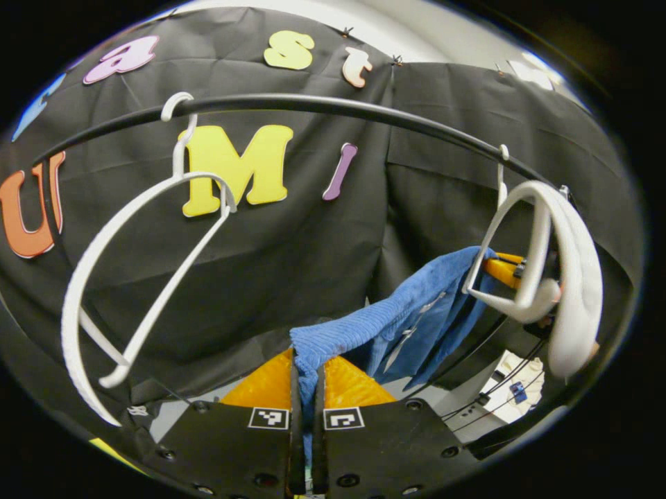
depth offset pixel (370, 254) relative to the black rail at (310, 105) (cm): 96.4
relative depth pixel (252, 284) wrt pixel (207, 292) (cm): 11.8
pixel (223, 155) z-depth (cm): 44.8
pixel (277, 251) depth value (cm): 70.1
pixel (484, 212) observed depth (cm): 60.7
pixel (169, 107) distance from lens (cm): 8.5
